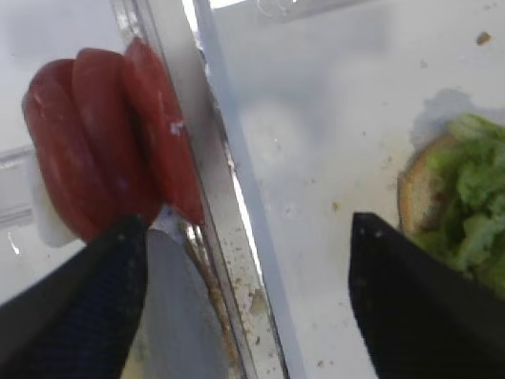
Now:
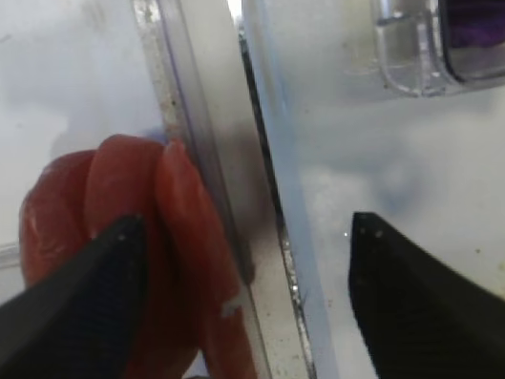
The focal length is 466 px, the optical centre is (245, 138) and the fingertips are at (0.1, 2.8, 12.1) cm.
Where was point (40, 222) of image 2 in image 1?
[41, 93]
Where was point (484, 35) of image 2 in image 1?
out of view
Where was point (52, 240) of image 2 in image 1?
[51, 102]
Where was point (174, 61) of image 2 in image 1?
out of view
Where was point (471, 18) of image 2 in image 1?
out of view
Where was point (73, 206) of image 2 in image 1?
[65, 82]
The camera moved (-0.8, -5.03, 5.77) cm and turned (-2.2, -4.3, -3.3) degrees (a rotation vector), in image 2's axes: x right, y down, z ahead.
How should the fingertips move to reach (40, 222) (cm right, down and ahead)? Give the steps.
Match in image 1: (41, 93)
Lens distortion: small
Corrected for the turn = (41, 93) rotated by (2.2, 4.3, 3.3) degrees = (84, 66)
Shift in y = 66 - 222 = -156 px
Pixels from centre = 66 - 138 = -72 px
Depth = (focal length * move down - pixels from centre * move ahead) / shift = (466 * (-5.03) - (-72) * 5.77) / (-156) = (-2343.98 - (-415.44)) / (-156) = -1928.54 / (-156) = 12.4 cm
Right of the camera = (x - centre x) * depth / focal length = (40 - 245) * 12.4 / 466 = -5.5 cm
Down from the camera = (y - centre y) * depth / focal length = (222 - 138) * 12.4 / 466 = 2.2 cm
Offset = (right, down, depth) - fingertips = (-5.5, 2.2, 12.4) - (0.1, 2.8, 12.1) = (-5.6, -0.6, 0.3) cm
If I closed now, would that point be between the fingertips? no
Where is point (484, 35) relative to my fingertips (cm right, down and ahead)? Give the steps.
Match in image 1: out of view, so can't triangulate
Depth by eye: about 14.9 cm
Right of the camera = (x - centre x) * depth / focal length = (484 - 245) * 14.9 / 466 = 7.6 cm
Down from the camera = (y - centre y) * depth / focal length = (35 - 138) * 14.9 / 466 = -3.3 cm
Offset = (right, down, depth) - fingertips = (7.6, -3.3, 14.9) - (0.1, 2.8, 12.1) = (7.5, -6.1, 2.8) cm
If I closed now, would that point be between the fingertips? no
